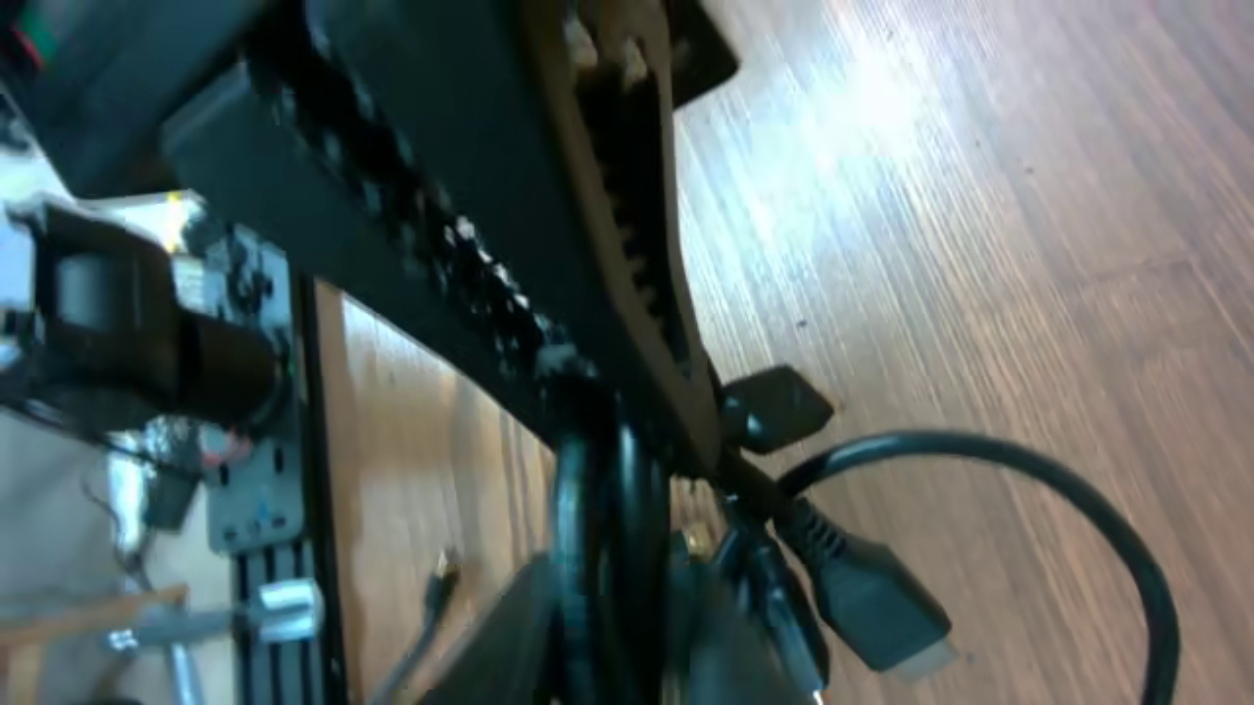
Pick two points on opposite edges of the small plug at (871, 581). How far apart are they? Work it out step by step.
True size ≈ 1.9 cm
Opposite edges: (827, 623), (897, 558)
Apparent size = √((897 − 827)² + (623 − 558)²) = 96 px
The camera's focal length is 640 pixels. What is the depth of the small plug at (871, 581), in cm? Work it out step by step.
Distance from the camera = focal length × true size / apparent size = 640 × 1.9 / 96 = 12.7 cm
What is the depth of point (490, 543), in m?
0.341
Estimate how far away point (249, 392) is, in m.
0.352
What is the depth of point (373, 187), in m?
0.076
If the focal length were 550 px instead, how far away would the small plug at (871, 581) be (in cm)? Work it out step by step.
Distance from the camera = focal length × true size / apparent size = 550 × 1.9 / 96 = 10.9 cm
